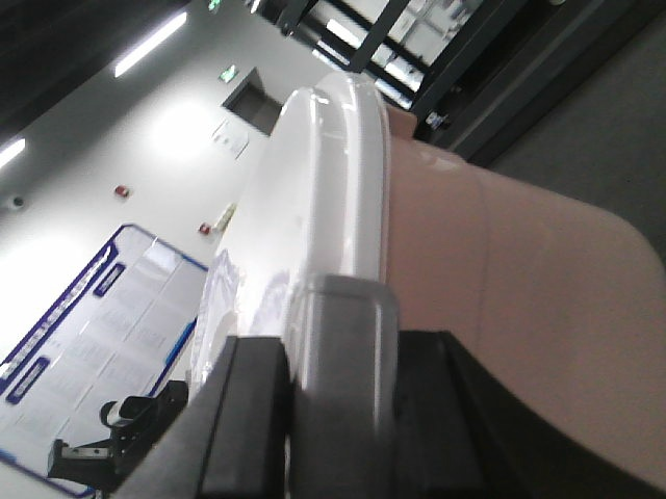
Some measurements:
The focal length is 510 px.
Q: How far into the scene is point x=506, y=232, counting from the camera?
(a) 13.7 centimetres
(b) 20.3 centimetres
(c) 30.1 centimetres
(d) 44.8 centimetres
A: b
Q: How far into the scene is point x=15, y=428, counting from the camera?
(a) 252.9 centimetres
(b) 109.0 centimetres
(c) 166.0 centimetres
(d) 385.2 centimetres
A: a
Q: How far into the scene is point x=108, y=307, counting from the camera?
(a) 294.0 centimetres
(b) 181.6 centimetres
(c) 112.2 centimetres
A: a
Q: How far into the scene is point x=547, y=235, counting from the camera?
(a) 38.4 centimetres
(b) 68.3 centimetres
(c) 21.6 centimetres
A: c
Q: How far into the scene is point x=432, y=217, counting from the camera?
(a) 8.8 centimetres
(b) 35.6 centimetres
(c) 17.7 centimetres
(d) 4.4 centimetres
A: c
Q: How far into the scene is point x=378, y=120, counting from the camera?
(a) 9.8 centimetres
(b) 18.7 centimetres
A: b
